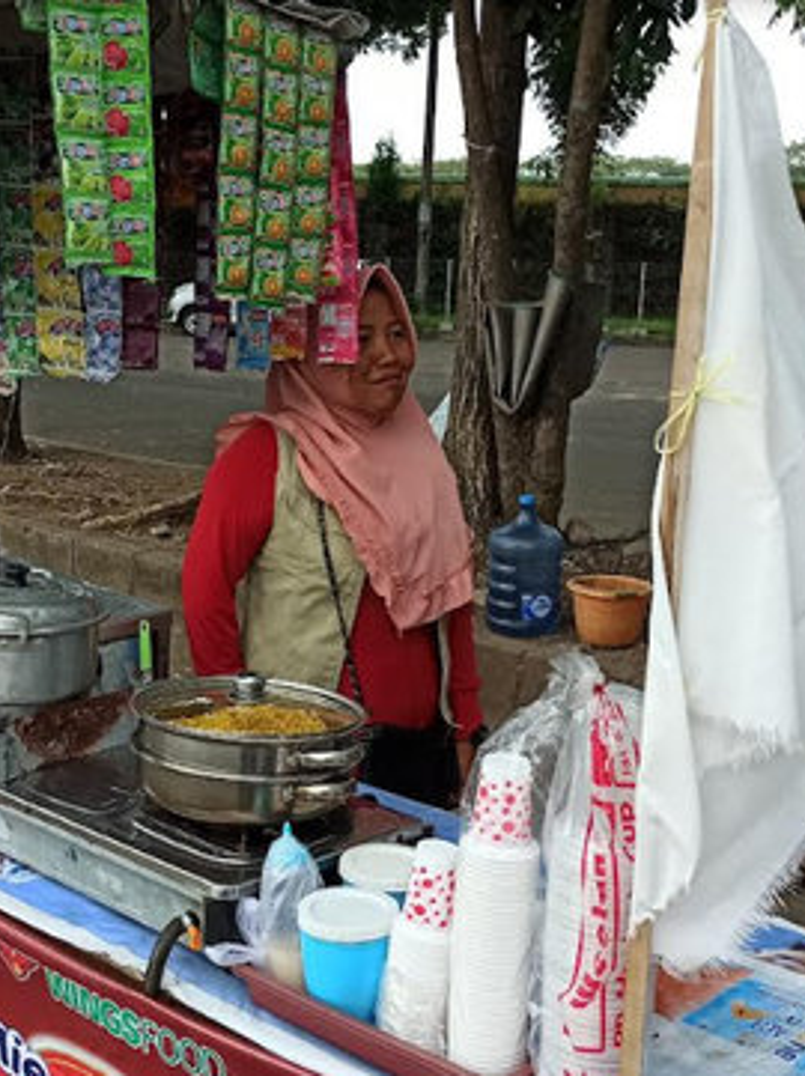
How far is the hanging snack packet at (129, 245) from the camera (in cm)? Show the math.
Opposite edges: (134, 203), (134, 277)
Actual span ≈ 12.1 cm
Apparent span = 277 − 203 = 74 px
Focal length ≈ 1450 px
Distance = focal length × actual span ÷ apparent span = 1450 × 12.1 ÷ 74 = 237.1 cm
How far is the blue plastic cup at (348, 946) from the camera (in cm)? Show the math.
Opposite edges: (348, 886), (349, 1016)
Actual span ≈ 16.0 cm
Apparent span = √((349 − 348)² + (1016 − 886)²) = 130 px
Distance = focal length × actual span ÷ apparent span = 1450 × 16.0 ÷ 130 = 178.5 cm
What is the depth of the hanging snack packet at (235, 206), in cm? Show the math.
Opposite edges: (235, 174), (235, 232)
Actual span ≈ 10.2 cm
Apparent span = 232 − 174 = 58 px
Distance = focal length × actual span ÷ apparent span = 1450 × 10.2 ÷ 58 = 255.0 cm
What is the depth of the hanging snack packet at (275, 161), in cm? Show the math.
Opposite edges: (280, 128), (275, 188)
Actual span ≈ 10.6 cm
Apparent span = √((280 − 275)² + (188 − 128)²) = 60 px
Distance = focal length × actual span ÷ apparent span = 1450 × 10.6 ÷ 60 = 256.2 cm
